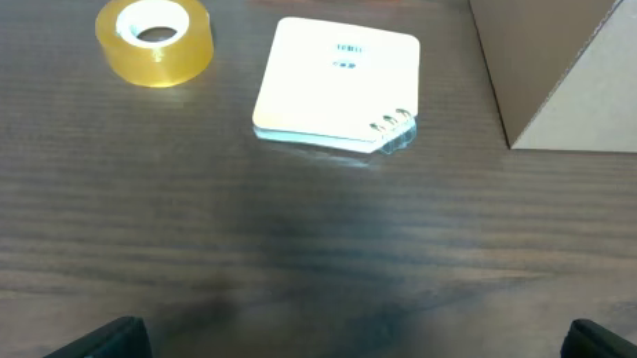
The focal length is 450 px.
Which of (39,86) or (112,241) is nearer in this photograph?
(112,241)

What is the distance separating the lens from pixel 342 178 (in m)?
0.218

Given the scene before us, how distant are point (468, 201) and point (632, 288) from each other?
85 millimetres

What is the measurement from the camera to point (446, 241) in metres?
0.204

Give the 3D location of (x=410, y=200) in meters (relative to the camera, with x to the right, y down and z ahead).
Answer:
(0.045, 0.010, 0.214)

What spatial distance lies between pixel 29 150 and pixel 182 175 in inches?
2.81

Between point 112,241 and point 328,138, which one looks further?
point 328,138

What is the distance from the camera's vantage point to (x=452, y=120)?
9.48 inches

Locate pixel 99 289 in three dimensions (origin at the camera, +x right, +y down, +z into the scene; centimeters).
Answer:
(-8.7, 4.5, 18.5)

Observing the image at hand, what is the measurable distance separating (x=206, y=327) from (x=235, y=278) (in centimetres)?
2.2

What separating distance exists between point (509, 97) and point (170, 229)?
7.19 inches

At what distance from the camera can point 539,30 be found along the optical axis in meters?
0.202

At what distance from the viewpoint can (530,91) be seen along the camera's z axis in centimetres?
21.1

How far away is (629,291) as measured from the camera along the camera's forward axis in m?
0.196

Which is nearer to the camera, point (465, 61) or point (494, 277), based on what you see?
point (494, 277)

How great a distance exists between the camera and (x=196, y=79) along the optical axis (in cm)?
24.4

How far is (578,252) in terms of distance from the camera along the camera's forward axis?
20.4 centimetres
